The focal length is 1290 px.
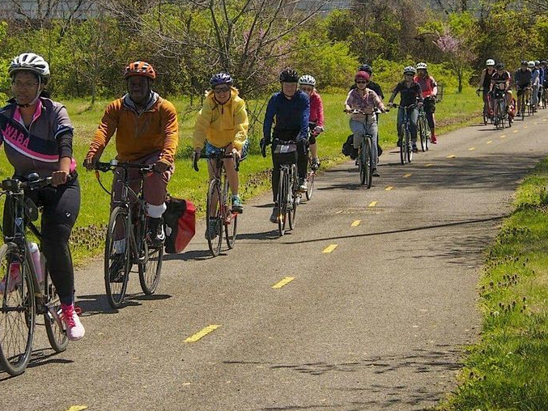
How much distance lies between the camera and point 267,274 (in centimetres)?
1255

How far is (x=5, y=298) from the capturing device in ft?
26.1

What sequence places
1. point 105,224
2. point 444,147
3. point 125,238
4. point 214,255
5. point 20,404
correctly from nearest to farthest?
point 20,404
point 125,238
point 214,255
point 105,224
point 444,147

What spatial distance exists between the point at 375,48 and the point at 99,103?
979 inches

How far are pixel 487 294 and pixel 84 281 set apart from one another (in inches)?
148

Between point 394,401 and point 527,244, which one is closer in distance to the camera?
point 394,401

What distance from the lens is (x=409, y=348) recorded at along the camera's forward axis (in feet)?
29.7

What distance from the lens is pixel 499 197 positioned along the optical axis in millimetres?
19771

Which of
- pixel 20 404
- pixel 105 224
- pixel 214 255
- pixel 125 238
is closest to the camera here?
pixel 20 404

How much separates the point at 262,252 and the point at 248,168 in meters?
10.8

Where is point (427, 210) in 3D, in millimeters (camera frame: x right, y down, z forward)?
(2139, 73, 18145)

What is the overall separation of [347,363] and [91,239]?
22.4 ft

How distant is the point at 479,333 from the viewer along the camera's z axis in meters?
9.49

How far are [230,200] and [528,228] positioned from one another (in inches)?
140

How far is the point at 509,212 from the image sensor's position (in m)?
17.8

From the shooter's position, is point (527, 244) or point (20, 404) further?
point (527, 244)

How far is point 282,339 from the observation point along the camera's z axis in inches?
369

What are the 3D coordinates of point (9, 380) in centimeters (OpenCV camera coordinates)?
(-165, 110, 799)

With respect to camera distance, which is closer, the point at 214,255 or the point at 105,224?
the point at 214,255

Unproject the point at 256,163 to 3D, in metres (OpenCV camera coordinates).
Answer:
(-0.36, -0.86, 26.18)

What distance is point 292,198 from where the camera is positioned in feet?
51.5

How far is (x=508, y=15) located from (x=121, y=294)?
936cm

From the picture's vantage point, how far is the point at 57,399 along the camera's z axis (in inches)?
295
